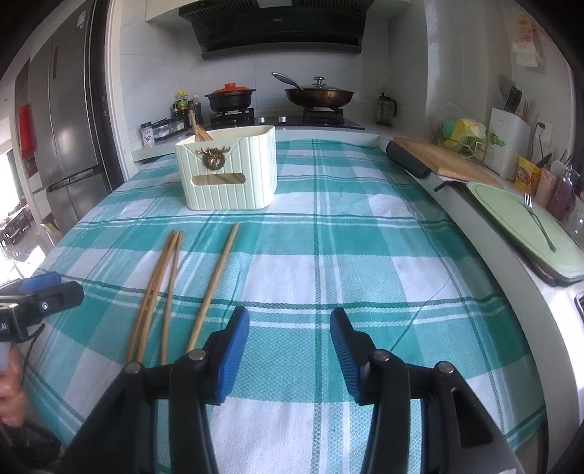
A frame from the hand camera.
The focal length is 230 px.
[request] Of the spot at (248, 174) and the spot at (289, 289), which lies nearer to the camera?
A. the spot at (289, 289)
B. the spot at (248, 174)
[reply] A.
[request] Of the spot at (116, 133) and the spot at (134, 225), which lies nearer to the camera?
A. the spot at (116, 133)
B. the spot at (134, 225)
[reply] B.
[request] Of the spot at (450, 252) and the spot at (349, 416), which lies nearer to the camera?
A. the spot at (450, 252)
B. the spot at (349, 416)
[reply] B.
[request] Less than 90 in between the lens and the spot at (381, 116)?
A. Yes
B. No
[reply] A.
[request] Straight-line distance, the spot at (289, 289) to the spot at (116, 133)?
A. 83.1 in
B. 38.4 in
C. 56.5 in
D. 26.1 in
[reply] B.
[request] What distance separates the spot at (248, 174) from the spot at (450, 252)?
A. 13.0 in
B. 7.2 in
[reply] A.
